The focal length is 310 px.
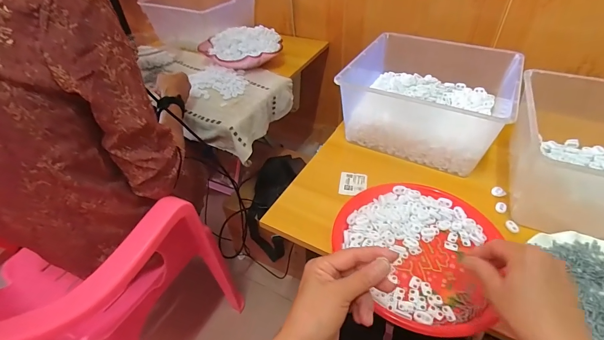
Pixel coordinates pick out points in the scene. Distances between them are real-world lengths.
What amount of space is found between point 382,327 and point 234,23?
967mm

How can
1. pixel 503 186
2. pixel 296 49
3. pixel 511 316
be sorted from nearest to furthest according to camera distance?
pixel 511 316 < pixel 503 186 < pixel 296 49

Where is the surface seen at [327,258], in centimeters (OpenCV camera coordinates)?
(2.7, 9.1, 32.1)

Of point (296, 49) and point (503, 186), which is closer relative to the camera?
point (503, 186)

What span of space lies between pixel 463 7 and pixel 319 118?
0.608m

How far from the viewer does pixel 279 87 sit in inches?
32.85

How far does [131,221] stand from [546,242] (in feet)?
2.136

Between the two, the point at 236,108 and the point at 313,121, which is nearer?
the point at 236,108

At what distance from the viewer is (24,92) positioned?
0.354m

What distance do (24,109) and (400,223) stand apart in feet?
1.677

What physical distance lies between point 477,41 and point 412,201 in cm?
59.1

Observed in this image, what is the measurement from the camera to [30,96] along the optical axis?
36.1cm

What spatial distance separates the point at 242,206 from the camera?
848 millimetres

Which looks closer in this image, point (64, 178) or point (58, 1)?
point (58, 1)

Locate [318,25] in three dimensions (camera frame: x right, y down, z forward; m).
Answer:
(0.054, -0.468, 1.015)

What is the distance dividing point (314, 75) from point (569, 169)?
842mm

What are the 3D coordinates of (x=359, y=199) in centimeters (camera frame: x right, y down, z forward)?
(9.6, 4.8, 51.6)

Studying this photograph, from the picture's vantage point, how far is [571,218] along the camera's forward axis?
523 millimetres

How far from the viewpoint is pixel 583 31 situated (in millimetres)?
747

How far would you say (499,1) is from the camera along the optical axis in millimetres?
769

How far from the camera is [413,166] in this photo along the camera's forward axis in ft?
2.149

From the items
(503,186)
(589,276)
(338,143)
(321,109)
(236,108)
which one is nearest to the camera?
(589,276)

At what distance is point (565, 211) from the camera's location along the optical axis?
0.529 meters
